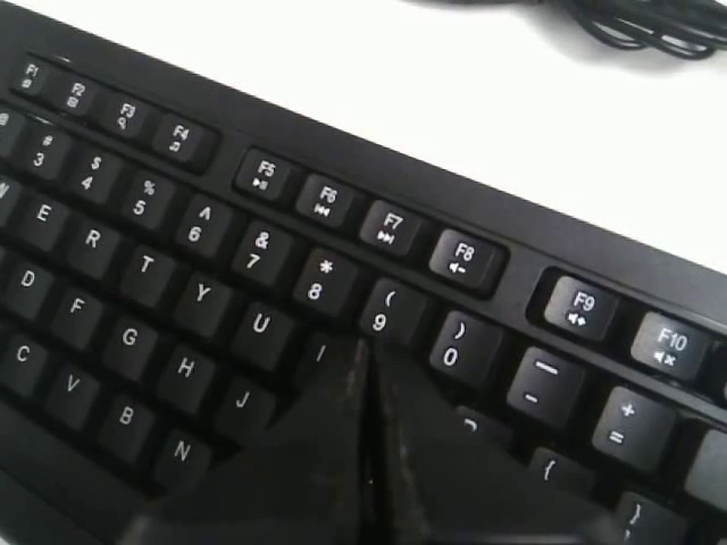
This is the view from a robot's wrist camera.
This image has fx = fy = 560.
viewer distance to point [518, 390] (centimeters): 13
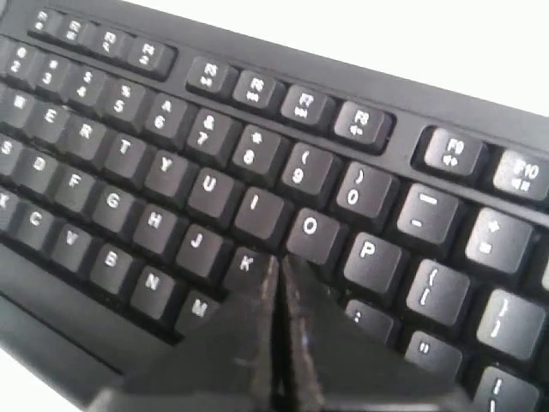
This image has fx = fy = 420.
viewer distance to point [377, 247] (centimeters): 12
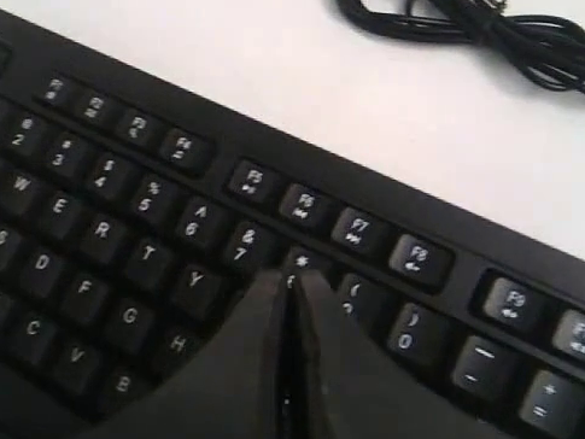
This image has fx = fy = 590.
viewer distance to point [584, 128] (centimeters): 20
